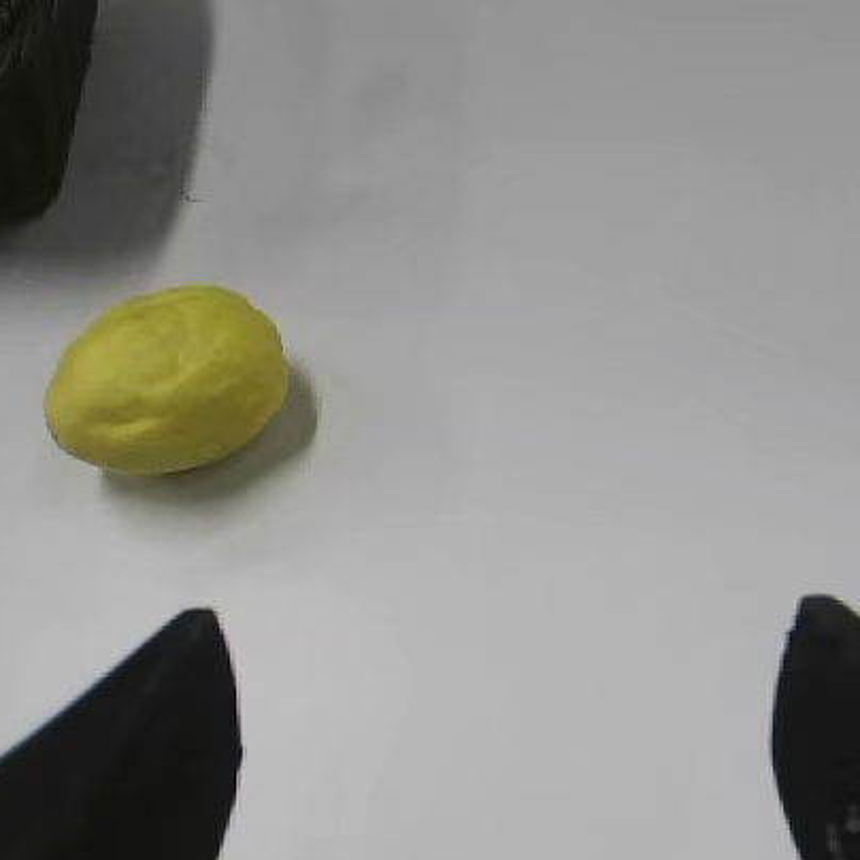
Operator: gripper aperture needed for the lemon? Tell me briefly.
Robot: 8.0 centimetres
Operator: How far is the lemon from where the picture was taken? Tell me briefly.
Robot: 34.0 centimetres or so.
